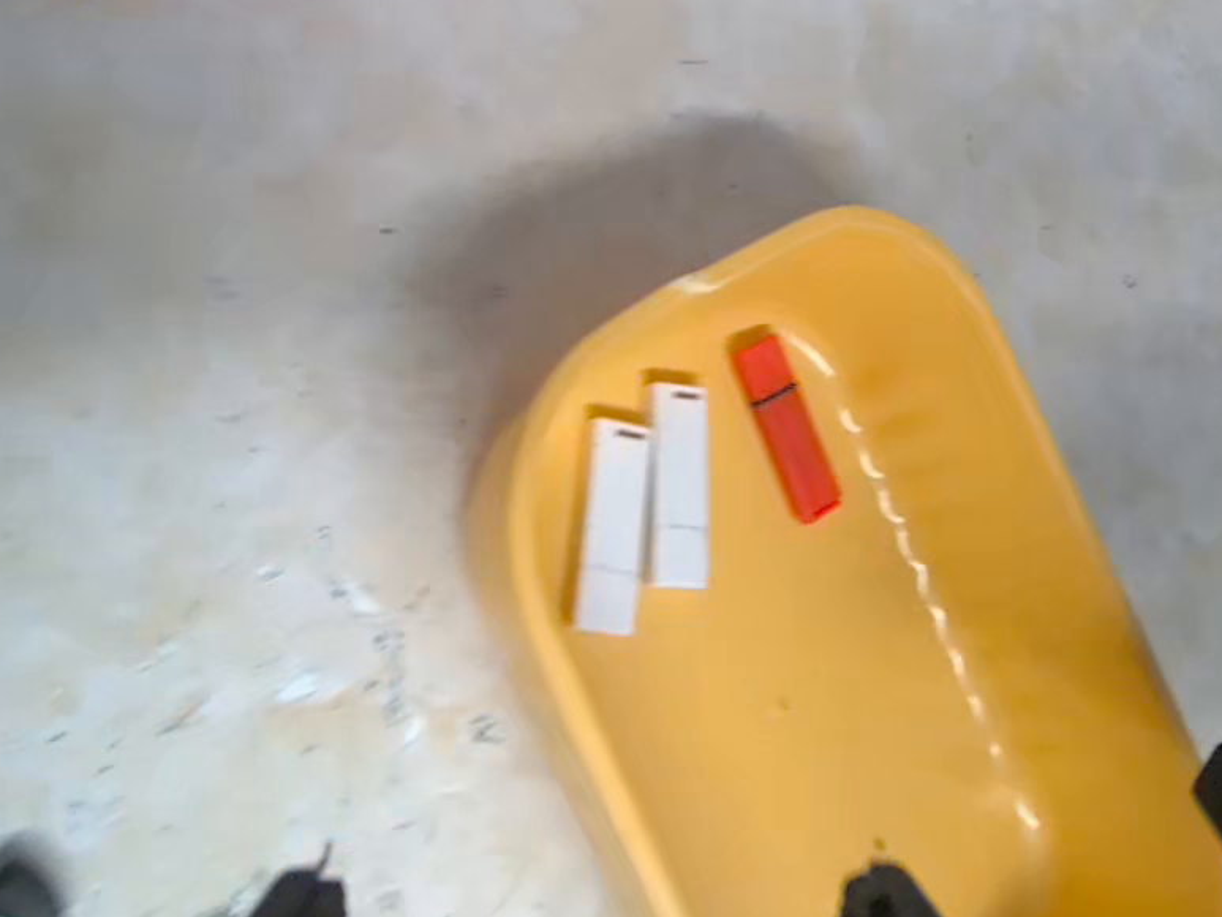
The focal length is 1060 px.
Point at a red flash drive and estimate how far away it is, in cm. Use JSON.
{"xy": [769, 373], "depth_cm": 33.3}
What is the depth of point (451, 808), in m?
0.275
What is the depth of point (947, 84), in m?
0.408
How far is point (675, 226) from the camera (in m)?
0.339
